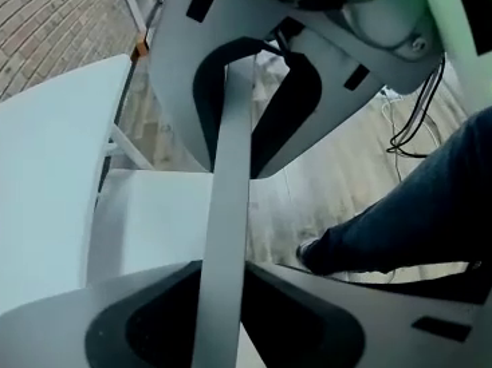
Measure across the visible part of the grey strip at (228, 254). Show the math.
Actual size ≈ 1.8 cm
Endpoints: (204, 252), (244, 256)
Size in pixels = √((244 − 204)² + (256 − 252)²) = 40 px
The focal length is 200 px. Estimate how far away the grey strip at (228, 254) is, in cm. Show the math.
Distance = focal length × actual size ÷ size in pixels = 200 × 1.8 ÷ 40 = 9.0 cm
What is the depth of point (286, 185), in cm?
95.3
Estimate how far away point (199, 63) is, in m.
0.075
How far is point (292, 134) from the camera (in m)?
0.096
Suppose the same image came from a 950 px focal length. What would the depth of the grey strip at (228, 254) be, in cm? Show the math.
Distance = focal length × actual size ÷ size in pixels = 950 × 1.8 ÷ 40 = 42.8 cm
